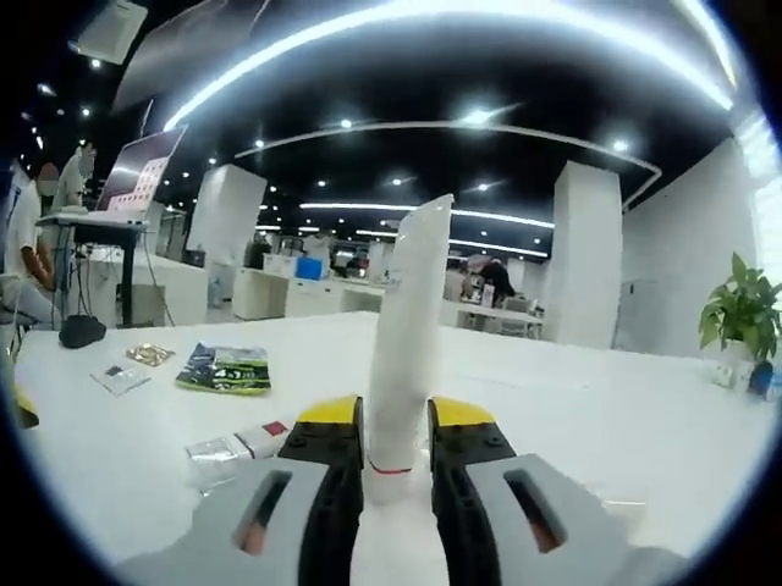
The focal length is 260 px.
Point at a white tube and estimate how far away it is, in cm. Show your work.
Location: (403, 379)
Edge pixels: (376, 343), (437, 351)
Size in the image = sqrt((437 - 376)^2 + (351 - 343)^2) = 62 px
Actual size: about 3.0 cm
Distance = focal length * actual size / size in the image = 260 * 3.0 / 62 = 12.6 cm
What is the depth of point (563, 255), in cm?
224.6
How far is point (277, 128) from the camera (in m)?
2.83
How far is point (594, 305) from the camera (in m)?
1.99
